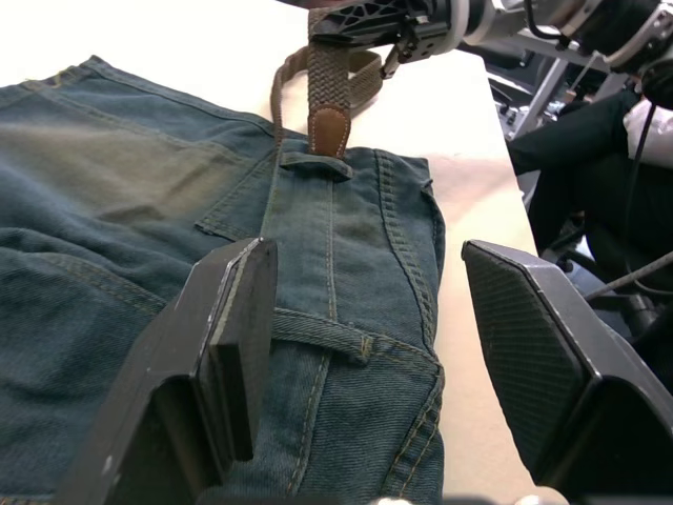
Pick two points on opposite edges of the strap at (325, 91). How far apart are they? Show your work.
Actual size ≈ 8.0 cm
Edges: (314, 152), (334, 47)
Size in pixels = √((334 - 314)² + (152 - 47)²) = 107 px
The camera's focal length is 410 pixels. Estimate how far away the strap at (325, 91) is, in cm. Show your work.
Distance = focal length · actual size / size in pixels = 410 · 8.0 / 107 = 30.7 cm
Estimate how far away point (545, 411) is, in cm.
6.4
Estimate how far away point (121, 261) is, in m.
0.229
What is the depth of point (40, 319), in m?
0.192
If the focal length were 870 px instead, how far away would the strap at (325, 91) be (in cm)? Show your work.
Distance = focal length · actual size / size in pixels = 870 · 8.0 / 107 = 65.0 cm
